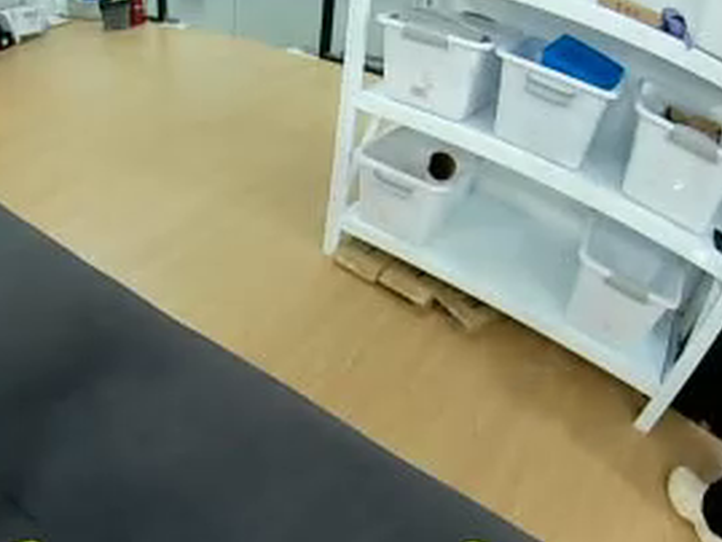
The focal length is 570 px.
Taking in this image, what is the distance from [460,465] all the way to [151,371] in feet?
3.206

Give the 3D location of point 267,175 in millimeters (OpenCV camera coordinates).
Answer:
(-352, -371, 2148)

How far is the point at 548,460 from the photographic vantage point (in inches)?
51.18

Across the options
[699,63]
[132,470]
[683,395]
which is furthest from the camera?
[683,395]

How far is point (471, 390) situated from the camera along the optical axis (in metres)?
1.444

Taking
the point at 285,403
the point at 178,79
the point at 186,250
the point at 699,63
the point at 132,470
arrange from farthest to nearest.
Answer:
the point at 178,79
the point at 186,250
the point at 699,63
the point at 285,403
the point at 132,470

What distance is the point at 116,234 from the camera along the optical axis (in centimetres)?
174.7

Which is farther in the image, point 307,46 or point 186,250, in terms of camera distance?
point 307,46

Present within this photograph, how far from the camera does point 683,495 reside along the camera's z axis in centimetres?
120.8

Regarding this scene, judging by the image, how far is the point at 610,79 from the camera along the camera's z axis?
1252mm

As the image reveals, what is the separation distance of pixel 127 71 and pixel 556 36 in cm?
237.4

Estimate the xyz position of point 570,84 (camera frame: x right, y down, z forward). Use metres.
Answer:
(0.474, -0.424, 1.166)

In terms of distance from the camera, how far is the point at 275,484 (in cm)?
38.4

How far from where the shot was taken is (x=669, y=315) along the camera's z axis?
1564 millimetres

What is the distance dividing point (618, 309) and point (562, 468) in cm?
42.4

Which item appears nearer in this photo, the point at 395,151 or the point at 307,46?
the point at 395,151

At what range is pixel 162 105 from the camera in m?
2.559

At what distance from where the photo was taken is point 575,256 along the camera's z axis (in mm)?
1738

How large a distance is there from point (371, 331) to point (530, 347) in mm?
472

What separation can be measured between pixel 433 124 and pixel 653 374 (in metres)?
0.871

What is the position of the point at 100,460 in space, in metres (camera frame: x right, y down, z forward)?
(-0.190, 0.137, 0.370)

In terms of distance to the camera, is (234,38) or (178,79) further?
(234,38)

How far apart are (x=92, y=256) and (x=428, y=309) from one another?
1048mm
